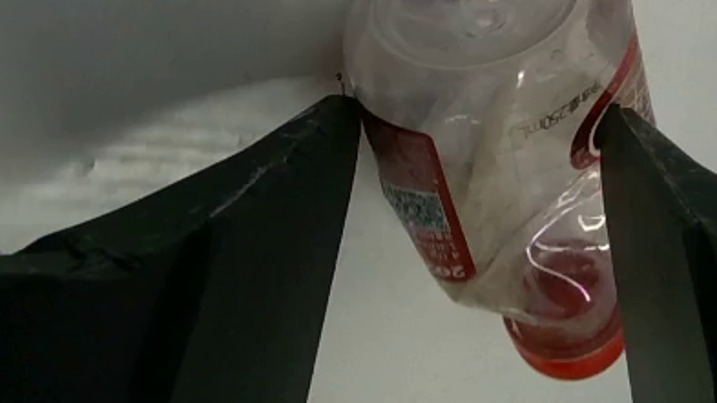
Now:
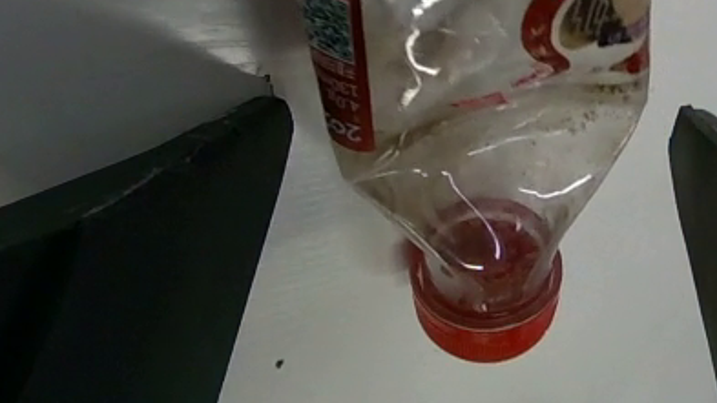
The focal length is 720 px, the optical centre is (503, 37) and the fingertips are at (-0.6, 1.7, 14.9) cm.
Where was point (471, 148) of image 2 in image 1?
[541, 228]
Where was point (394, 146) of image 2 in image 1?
[491, 265]
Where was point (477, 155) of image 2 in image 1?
[546, 230]
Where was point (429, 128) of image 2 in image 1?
[511, 236]
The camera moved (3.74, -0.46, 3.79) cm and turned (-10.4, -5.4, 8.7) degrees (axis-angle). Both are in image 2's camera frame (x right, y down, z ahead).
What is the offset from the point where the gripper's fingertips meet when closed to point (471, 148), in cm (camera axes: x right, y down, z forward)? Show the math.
Same point in image 1: (541, 228)
Lens distortion: small
With the camera's turn undone = (541, 228) rotated by (10.4, 5.4, -8.7) degrees = (626, 82)
Shift in x = 626 - 471 = 155 px
Pixels from centre = 626 - 503 = 123 px
Depth = (focal length * move right - pixels from centre * move ahead) / shift = (720 * 3.74 - 123 * 3.79) / 155 = (2692.8 - 466.17) / 155 = 2226.63 / 155 = 14.4 cm
Right of the camera = (x - centre x) * depth / focal length = (471 - 503) * 14.4 / 720 = -0.6 cm
Down from the camera = (y - centre y) * depth / focal length = (148 - 37) * 14.4 / 720 = 2.2 cm
From the fingertips = (right, down, depth) - fingertips = (-0.6, 2.2, 14.4) - (-0.6, 1.7, 14.9) = (0.0, 0.5, -0.5) cm
Would the fingertips close on that exact spot? yes
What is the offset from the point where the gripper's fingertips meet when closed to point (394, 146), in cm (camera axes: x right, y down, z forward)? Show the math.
Same point in image 1: (491, 265)
Lens distortion: small
With the camera's turn undone = (491, 265) rotated by (10.4, 5.4, -8.7) degrees = (582, 123)
Shift in x = 582 - 394 = 188 px
Pixels from centre = 582 - 503 = 79 px
Depth = (focal length * move right - pixels from centre * move ahead) / shift = (720 * 3.74 - 79 * 3.79) / 188 = (2692.8 - 299.41) / 188 = 2393.39 / 188 = 12.7 cm
Right of the camera = (x - centre x) * depth / focal length = (394 - 503) * 12.7 / 720 = -1.9 cm
Down from the camera = (y - centre y) * depth / focal length = (146 - 37) * 12.7 / 720 = 1.9 cm
From the fingertips = (right, down, depth) - fingertips = (-1.9, 1.9, 12.7) - (-0.6, 1.7, 14.9) = (-1.3, 0.2, -2.2) cm
Would the fingertips close on that exact spot? maybe
